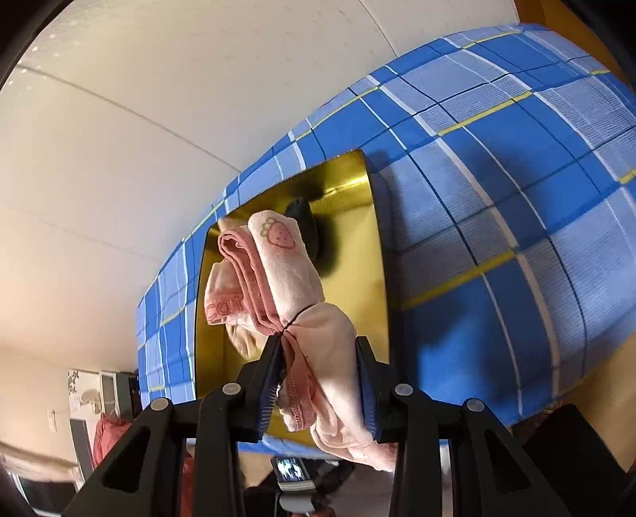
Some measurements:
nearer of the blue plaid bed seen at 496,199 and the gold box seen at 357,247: The blue plaid bed.
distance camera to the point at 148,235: 52.5 cm.
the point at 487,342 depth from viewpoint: 16.5 cm.
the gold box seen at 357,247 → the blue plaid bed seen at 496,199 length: 15.9 cm.
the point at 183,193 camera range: 46.6 cm.
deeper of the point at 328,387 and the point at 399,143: The point at 399,143.
